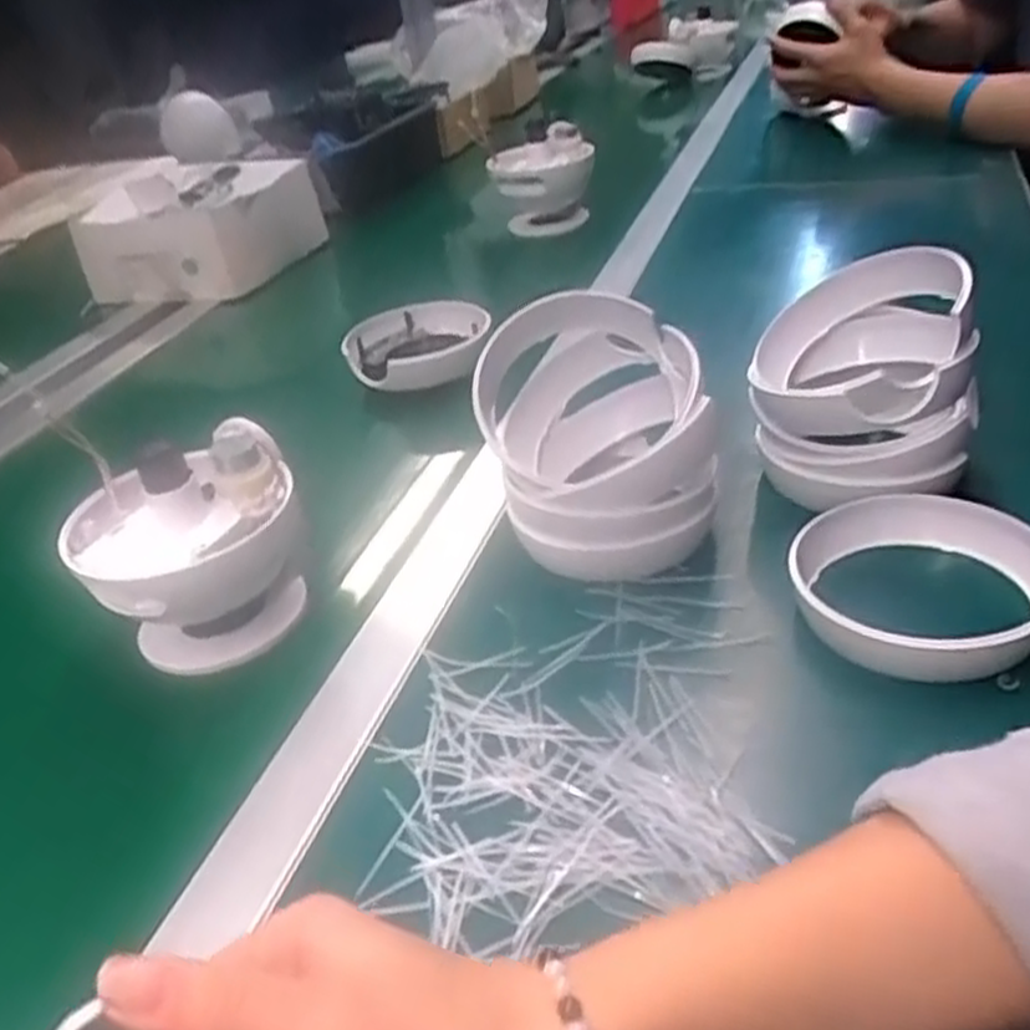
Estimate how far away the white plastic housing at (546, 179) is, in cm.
102.4
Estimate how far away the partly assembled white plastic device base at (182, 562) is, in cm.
50.1
